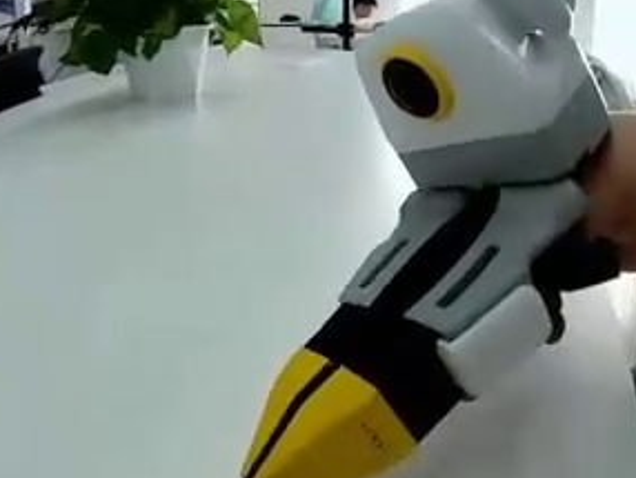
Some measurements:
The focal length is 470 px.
What's nearer the camera in this picture, the surface at (141, 363) or the surface at (356, 399)? Format: JSON
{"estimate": "surface at (356, 399)"}

Find the distance between the surface at (18, 43) and the surface at (445, 198). Report lengths in cm. Format: JSON
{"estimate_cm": 258.9}

Distance from the surface at (356, 399) to the surface at (176, 363), in cm? Format: JSON
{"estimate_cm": 10.9}

Give the depth of the surface at (176, 363) relative to the camera. Report lengths in cm. Format: JSON
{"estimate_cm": 19.9}

Find the depth of the surface at (445, 198). Report lengths in cm. Format: JSON
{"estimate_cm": 17.7}

